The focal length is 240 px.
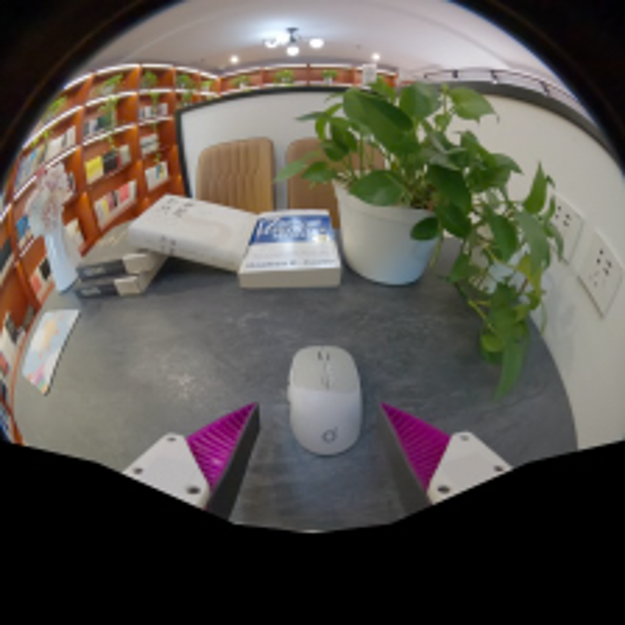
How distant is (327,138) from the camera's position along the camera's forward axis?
24.6 centimetres

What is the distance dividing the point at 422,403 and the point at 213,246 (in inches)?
13.36

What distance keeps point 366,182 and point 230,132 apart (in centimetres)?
124.9

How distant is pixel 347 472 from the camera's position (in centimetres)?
17.3

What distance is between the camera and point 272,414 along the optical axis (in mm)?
213

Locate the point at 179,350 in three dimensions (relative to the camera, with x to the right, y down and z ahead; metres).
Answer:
(-0.161, 0.046, 0.262)

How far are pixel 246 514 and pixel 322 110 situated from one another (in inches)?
55.77

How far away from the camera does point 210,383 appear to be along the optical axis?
0.764 ft

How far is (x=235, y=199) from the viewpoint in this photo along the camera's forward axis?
1.105 metres

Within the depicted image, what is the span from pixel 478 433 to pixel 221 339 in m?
0.309

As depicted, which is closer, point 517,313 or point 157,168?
point 517,313

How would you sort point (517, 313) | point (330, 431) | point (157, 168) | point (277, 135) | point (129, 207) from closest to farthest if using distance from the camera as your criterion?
point (330, 431), point (517, 313), point (277, 135), point (129, 207), point (157, 168)

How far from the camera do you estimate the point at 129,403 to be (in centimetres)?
20.5

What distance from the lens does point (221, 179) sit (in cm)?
103.4

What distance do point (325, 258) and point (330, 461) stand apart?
257mm

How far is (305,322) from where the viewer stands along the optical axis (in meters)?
0.295

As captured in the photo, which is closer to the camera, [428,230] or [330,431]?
[330,431]

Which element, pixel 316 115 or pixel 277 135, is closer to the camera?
pixel 316 115

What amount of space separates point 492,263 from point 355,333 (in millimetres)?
205

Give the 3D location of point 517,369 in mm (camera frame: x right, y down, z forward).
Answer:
(218, 62, 183)

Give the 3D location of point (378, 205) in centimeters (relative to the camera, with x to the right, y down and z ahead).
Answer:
(5.5, -9.1, 18.9)

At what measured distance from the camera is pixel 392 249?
297 millimetres

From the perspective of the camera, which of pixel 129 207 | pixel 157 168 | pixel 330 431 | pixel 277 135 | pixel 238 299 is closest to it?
pixel 330 431
